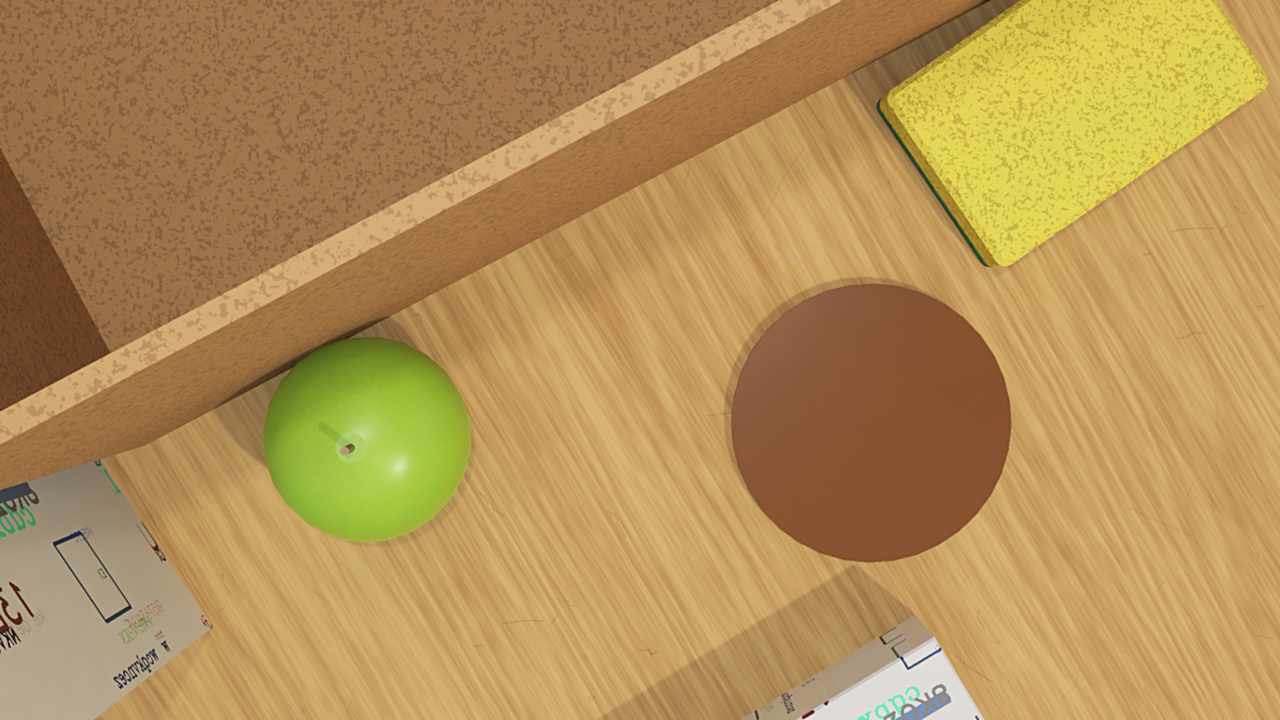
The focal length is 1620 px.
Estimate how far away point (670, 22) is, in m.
0.523
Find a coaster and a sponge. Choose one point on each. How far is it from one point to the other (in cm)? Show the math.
Coaster: at (871, 422), depth ≈ 52.8 cm
Sponge: at (1064, 110), depth ≈ 50.1 cm
Offset in the image plane ≈ 11.2 cm
Depth offset = 52.8 - 50.1 = 2.7 cm
Total distance = √(offset in the image plane² + depth offset²) = √(11.2² + 2.7²) = 11.5 cm
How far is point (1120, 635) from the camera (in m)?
0.534
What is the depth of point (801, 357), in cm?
52.7
